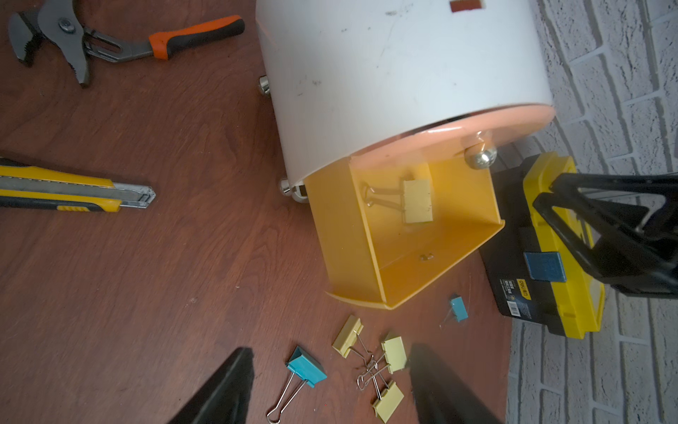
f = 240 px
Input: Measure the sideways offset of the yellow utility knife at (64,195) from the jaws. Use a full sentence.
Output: The left/right gap between the gripper fingers and the yellow utility knife at (64,195) measures 22.3 cm left.
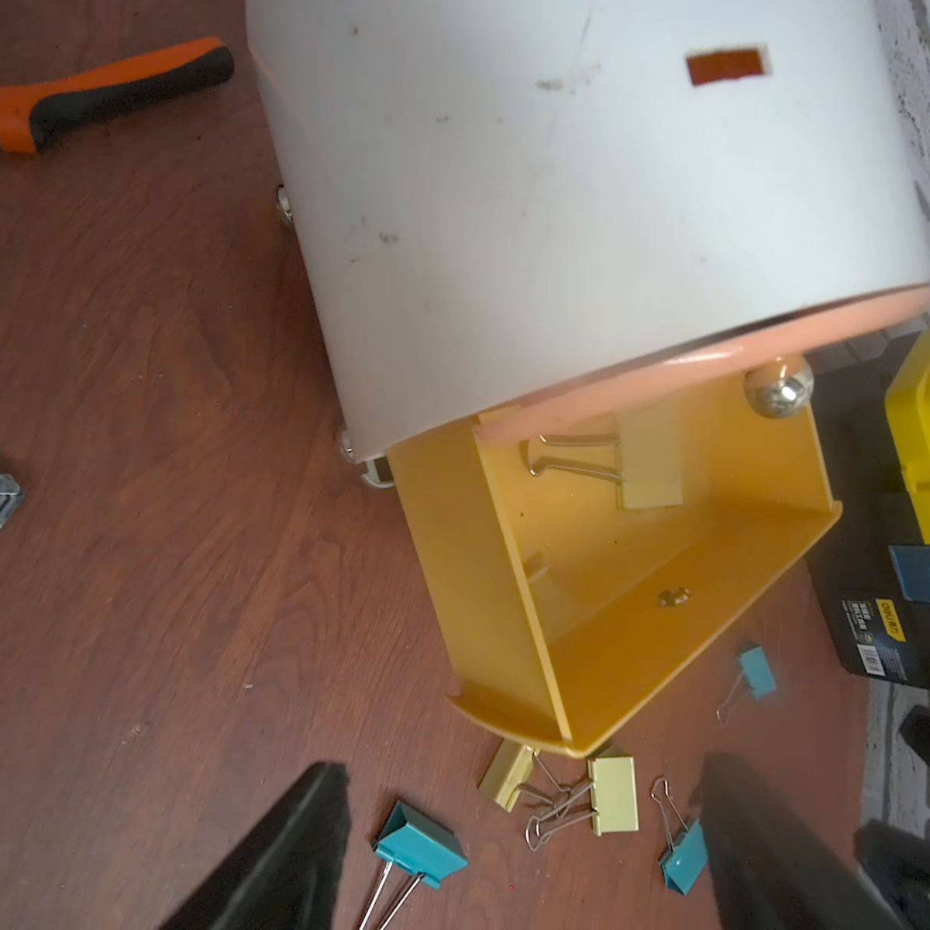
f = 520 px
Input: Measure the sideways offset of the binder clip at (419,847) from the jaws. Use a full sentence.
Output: The left/right gap between the gripper fingers and the binder clip at (419,847) measures 6.4 cm left.
